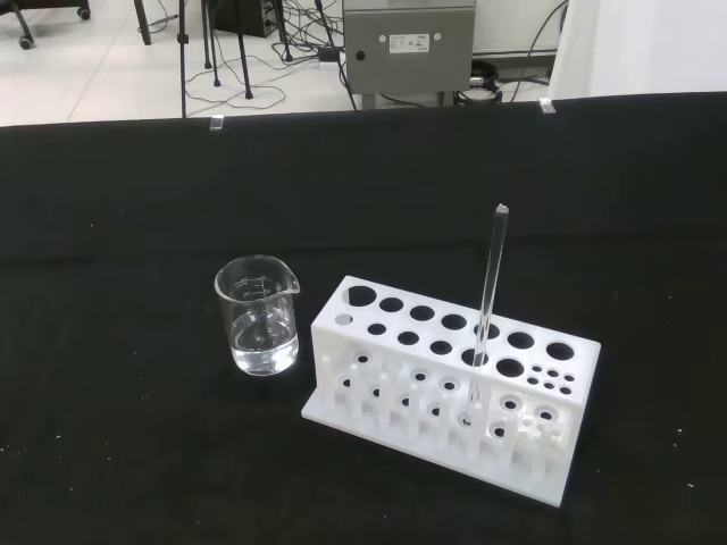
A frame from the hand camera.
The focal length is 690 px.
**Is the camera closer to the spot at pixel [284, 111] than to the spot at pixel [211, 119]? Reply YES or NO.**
NO

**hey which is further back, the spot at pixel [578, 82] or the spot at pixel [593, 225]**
the spot at pixel [578, 82]

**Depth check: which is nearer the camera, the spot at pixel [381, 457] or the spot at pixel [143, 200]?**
the spot at pixel [381, 457]

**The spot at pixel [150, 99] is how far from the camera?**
277.2 cm

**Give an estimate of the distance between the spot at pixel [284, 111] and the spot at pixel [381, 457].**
227.0 cm

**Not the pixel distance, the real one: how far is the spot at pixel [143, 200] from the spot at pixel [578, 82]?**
147.5 cm

